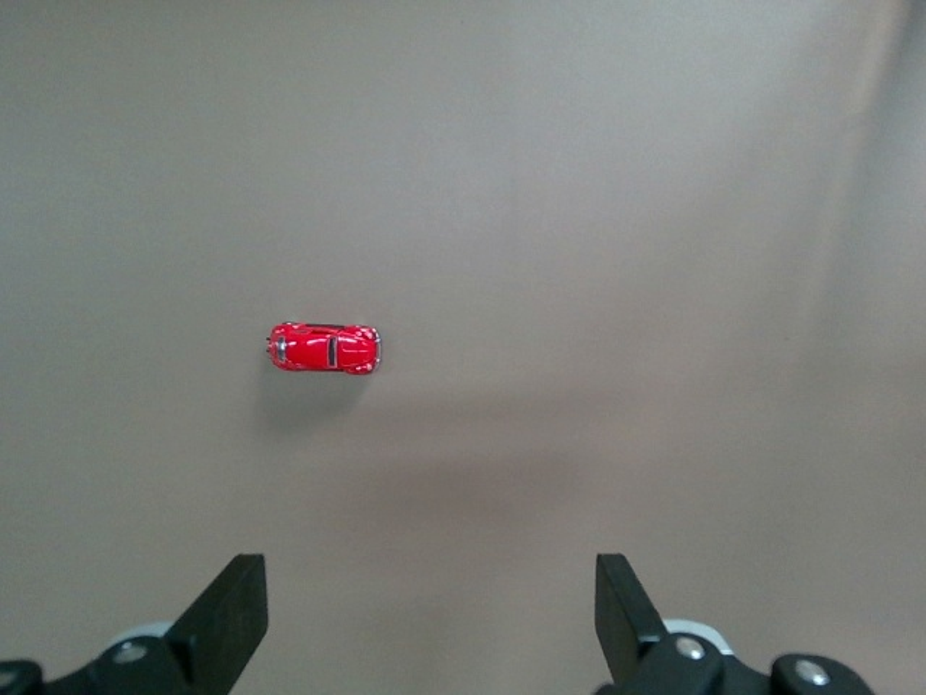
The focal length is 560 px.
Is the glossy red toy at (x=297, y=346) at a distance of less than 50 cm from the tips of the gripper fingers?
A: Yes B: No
A
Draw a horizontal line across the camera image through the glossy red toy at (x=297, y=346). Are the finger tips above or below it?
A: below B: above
A
